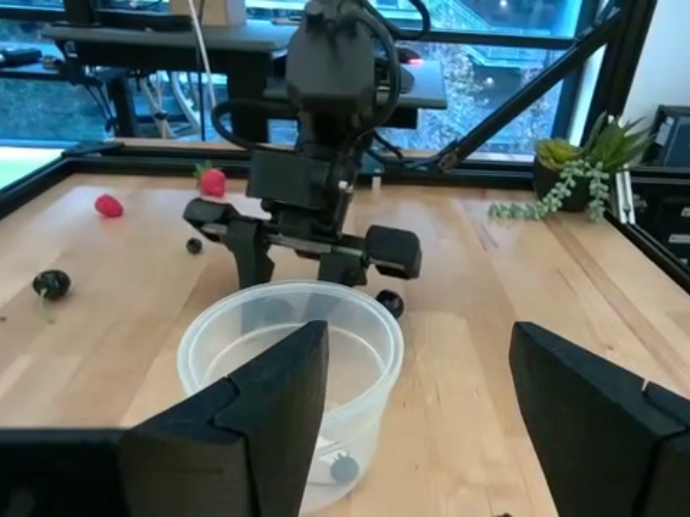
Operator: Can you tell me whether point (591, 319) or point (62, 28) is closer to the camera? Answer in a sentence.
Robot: In this photo, of point (591, 319) and point (62, 28), the one closer to the camera is point (591, 319).
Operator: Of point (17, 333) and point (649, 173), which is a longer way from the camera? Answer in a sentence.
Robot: Comparing point (17, 333) with point (649, 173), the object at greater depth is point (649, 173).
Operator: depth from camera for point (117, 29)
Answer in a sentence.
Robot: Point (117, 29) is at a depth of 93.8 cm.
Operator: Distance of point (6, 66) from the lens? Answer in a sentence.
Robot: The distance between the lens and point (6, 66) is 157.3 cm.
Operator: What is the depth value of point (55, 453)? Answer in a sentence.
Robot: Along the camera's viewing axis, point (55, 453) is 3.6 cm out.
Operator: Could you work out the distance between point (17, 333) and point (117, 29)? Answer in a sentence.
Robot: Point (117, 29) lies at a distance from point (17, 333) of about 79.2 cm.
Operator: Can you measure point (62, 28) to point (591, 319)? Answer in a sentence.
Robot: As the crow flies, point (62, 28) to point (591, 319) is 105.0 cm.
